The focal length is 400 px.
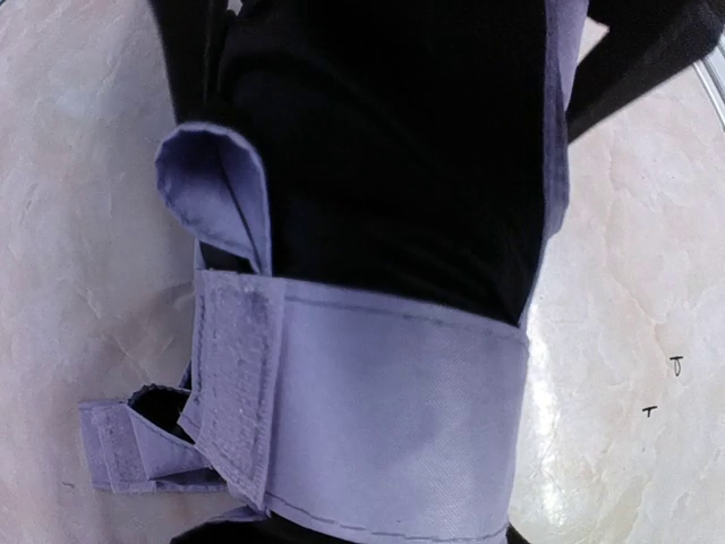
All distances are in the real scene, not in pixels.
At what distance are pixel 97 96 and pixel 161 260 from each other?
8.3cm

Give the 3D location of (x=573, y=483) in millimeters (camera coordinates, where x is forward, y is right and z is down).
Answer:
(103, 67, 67)

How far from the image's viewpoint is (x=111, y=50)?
0.134 metres

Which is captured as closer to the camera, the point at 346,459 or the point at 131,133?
the point at 346,459

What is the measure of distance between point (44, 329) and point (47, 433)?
3.8 cm

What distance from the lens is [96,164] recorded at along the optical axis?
123 mm

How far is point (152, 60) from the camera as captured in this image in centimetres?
13.2

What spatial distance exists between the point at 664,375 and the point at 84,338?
7.84 inches

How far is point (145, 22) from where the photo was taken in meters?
0.137

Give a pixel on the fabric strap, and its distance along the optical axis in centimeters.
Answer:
[374, 425], 4.6 centimeters

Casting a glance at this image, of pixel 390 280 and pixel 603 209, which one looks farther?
pixel 603 209

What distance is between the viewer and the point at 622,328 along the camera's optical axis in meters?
0.113

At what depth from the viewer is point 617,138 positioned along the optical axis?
12.6 cm

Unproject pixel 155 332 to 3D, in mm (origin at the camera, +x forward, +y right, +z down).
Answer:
(111, -64, 18)

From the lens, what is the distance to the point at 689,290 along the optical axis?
4.53 inches

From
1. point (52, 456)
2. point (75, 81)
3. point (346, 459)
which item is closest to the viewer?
point (346, 459)

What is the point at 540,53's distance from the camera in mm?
42

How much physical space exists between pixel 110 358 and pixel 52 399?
0.033 metres
